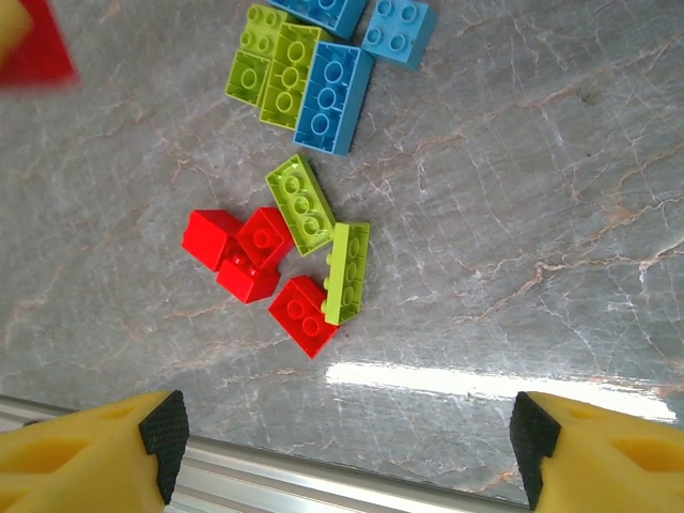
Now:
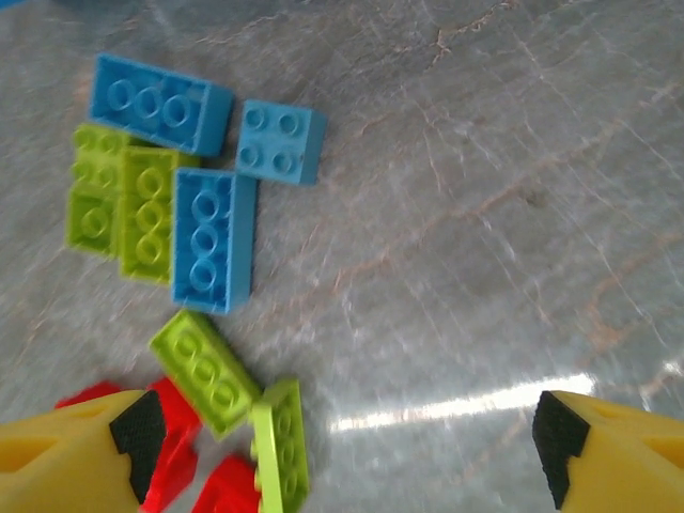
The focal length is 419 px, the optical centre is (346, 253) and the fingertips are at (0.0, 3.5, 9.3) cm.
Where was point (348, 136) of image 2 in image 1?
[451, 34]
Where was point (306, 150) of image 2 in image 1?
[417, 37]
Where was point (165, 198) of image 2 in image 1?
[302, 66]
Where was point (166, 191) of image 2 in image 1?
[305, 60]
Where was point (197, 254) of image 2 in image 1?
[319, 107]
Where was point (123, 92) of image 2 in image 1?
out of view
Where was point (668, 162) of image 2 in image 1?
out of view
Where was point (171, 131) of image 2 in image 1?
[319, 13]
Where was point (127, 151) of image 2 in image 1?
[284, 25]
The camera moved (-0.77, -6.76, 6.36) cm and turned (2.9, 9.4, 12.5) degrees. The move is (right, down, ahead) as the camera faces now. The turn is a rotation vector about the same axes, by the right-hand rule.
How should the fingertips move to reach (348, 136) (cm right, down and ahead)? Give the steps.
Same point in image 1: (451, 34)
Lens distortion: small
Corrected for the turn = (451, 34) rotated by (-2.9, -9.4, -12.5) degrees = (334, 54)
Disparity in y = 54 - 136 = -82 px
Pixels from centre = 54 - 253 = -199 px
Depth = (focal length * move down - pixels from centre * move ahead) / disparity = (419 * (-6.76) - (-199) * 6.36) / (-82) = (-2832.44 - (-1265.64)) / (-82) = -1566.8 / (-82) = 19.1 cm
Right of the camera = (x - centre x) * depth / focal length = (348 - 346) * 19.1 / 419 = 0.1 cm
Down from the camera = (y - centre y) * depth / focal length = (136 - 253) * 19.1 / 419 = -5.3 cm
Offset = (right, down, depth) - fingertips = (0.1, -5.3, 19.1) - (0.0, 3.5, 9.3) = (0.1, -8.8, 9.8) cm
Between the fingers? no
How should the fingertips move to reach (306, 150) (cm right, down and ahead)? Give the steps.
Same point in image 1: (417, 37)
Lens distortion: small
Corrected for the turn = (417, 37) rotated by (-2.9, -9.4, -12.5) degrees = (303, 62)
Disparity in y = 62 - 150 = -88 px
Pixels from centre = 62 - 253 = -191 px
Depth = (focal length * move down - pixels from centre * move ahead) / disparity = (419 * (-6.76) - (-191) * 6.36) / (-88) = (-2832.44 - (-1214.76)) / (-88) = -1617.68 / (-88) = 18.4 cm
Right of the camera = (x - centre x) * depth / focal length = (306 - 346) * 18.4 / 419 = -1.8 cm
Down from the camera = (y - centre y) * depth / focal length = (150 - 253) * 18.4 / 419 = -4.5 cm
Offset = (right, down, depth) - fingertips = (-1.8, -4.5, 18.4) - (0.0, 3.5, 9.3) = (-1.8, -8.0, 9.1) cm
Between the fingers? no
